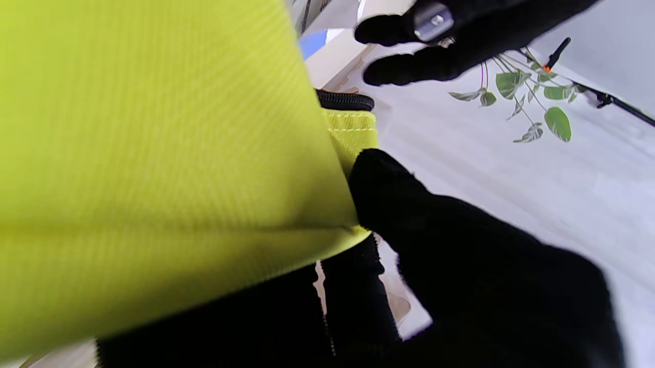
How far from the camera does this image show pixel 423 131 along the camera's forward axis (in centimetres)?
66.3

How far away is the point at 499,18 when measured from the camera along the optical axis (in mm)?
150

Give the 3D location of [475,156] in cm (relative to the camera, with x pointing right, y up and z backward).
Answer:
(36.7, 6.2, -64.0)

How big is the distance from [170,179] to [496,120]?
0.84 metres

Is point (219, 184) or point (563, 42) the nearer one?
point (219, 184)

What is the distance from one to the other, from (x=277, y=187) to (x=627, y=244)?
79.7cm

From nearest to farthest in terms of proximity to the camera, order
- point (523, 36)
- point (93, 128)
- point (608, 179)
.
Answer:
1. point (93, 128)
2. point (523, 36)
3. point (608, 179)

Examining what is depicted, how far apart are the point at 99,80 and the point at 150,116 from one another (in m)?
0.01

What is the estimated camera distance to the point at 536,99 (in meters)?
0.76

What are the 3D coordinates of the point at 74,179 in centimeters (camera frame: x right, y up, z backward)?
(-5.3, 0.1, -6.0)

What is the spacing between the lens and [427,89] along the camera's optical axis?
0.76 metres

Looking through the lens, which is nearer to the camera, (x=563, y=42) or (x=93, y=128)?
(x=93, y=128)

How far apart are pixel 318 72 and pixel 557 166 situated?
602 millimetres

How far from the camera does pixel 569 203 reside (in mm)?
593

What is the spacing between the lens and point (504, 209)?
56.7 centimetres

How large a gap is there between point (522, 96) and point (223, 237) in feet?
3.10

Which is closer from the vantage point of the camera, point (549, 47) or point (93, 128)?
point (93, 128)

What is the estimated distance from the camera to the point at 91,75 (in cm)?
6.0

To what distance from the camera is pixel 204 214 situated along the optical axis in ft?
0.24

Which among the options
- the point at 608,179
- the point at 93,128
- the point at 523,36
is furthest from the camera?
the point at 608,179

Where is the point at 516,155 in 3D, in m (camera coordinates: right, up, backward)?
(0.476, 0.067, -0.657)

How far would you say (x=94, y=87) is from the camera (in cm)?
6.1

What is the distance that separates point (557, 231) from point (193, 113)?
0.71 m
